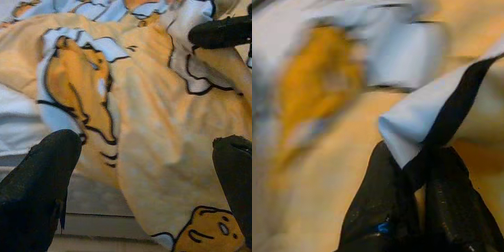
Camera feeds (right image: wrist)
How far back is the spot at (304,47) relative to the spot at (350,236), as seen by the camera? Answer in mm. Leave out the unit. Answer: 177
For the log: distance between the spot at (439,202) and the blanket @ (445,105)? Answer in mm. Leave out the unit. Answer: 23
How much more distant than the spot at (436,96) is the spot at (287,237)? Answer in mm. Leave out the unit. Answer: 109
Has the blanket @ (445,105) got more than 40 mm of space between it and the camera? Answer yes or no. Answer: Yes
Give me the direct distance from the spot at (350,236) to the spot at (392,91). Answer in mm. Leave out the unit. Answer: 158
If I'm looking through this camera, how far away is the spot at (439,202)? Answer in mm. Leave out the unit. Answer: 65
